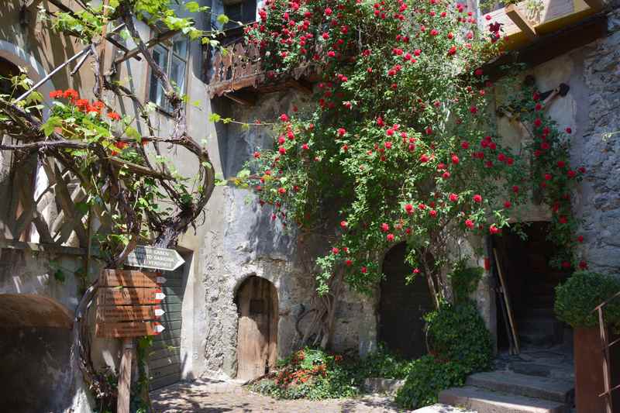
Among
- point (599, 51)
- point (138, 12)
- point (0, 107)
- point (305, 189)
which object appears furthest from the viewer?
point (305, 189)

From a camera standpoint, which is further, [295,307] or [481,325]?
[295,307]

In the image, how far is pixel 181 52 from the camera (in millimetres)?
9727

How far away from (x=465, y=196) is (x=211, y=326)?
5.21 meters

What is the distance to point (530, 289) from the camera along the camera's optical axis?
32.3 feet

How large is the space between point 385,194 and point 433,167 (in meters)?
0.83

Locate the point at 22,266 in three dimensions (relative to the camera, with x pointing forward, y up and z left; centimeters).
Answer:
(549, -61, 292)

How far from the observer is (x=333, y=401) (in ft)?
25.6

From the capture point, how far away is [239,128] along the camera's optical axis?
1032 centimetres

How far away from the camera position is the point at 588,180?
7035mm

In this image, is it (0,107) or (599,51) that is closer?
(0,107)

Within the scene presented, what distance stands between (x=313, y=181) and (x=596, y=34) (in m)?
4.37

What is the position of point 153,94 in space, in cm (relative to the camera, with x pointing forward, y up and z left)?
(892, 184, 257)

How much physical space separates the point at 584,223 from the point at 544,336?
97.8 inches

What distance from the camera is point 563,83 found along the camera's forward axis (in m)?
7.35

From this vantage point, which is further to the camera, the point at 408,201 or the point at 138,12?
the point at 408,201

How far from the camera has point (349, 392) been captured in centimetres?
809

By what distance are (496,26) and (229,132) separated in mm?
5267

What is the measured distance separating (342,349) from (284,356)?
101cm

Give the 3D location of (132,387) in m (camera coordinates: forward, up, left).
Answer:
(6.04, -2.02, 1.97)

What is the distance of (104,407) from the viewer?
586 cm

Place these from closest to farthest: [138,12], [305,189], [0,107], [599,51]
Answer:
[0,107], [138,12], [599,51], [305,189]

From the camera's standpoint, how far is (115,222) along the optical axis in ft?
19.8
